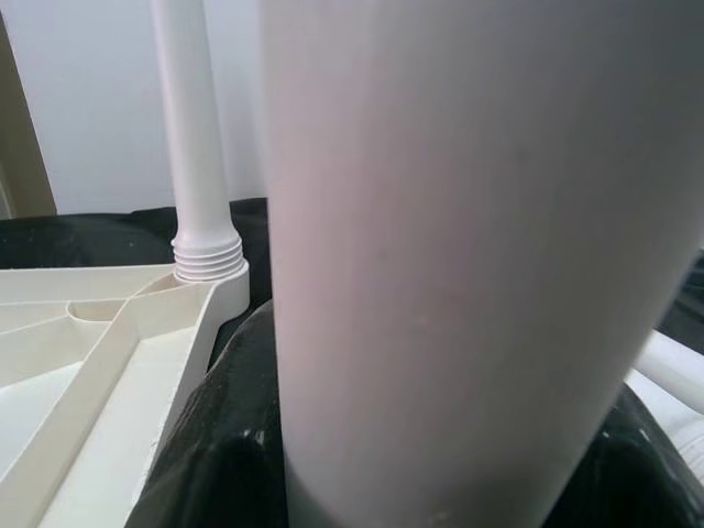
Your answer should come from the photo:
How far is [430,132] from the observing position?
4.3 centimetres

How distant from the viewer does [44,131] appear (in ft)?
1.525

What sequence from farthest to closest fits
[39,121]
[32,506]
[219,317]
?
1. [39,121]
2. [219,317]
3. [32,506]

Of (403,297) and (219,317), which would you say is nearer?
(403,297)

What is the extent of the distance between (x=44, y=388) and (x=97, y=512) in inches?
4.25

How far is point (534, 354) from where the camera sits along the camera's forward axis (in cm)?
5.2

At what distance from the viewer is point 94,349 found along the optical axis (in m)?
0.256

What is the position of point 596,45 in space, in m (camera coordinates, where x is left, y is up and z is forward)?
(-0.022, 0.019, 0.039)

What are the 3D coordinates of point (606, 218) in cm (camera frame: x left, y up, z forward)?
(-2.6, 0.4, 4.5)

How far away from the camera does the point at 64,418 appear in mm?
222

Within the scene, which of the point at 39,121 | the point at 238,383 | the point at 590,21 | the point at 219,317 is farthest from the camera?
the point at 39,121

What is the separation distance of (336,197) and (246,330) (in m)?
0.035

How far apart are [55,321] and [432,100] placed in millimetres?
321

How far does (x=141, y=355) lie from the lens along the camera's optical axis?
292 millimetres

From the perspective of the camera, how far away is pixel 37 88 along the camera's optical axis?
0.452 meters

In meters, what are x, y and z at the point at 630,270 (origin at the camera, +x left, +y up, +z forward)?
(-0.031, -0.001, 0.049)

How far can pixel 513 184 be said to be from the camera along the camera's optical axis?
44 millimetres

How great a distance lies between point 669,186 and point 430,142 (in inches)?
0.99

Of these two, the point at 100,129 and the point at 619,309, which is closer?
the point at 619,309

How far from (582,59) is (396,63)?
0.017m

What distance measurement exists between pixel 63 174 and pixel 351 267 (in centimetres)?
53.9

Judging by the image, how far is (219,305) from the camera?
0.307m

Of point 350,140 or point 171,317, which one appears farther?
point 171,317
